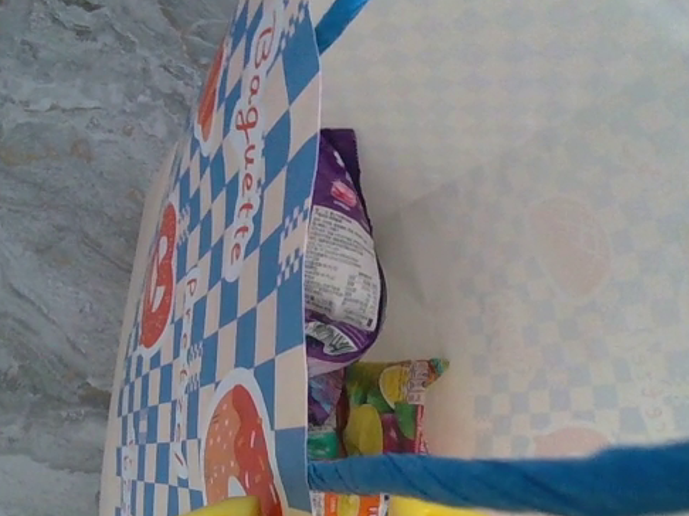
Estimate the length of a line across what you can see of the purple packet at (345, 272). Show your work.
Physical span ≈ 12.6 cm
Opposite edges: (345, 129), (345, 366)
Span in pixels = 366 - 129 = 237 px
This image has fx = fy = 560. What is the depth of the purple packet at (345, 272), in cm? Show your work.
Distance = focal length * physical span / span in pixels = 560 * 12.6 / 237 = 29.8 cm
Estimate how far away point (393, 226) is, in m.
0.374
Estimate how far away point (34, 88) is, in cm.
34.4
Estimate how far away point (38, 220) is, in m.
0.329
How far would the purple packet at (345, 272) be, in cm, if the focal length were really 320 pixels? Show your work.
Distance = focal length * physical span / span in pixels = 320 * 12.6 / 237 = 17.0 cm
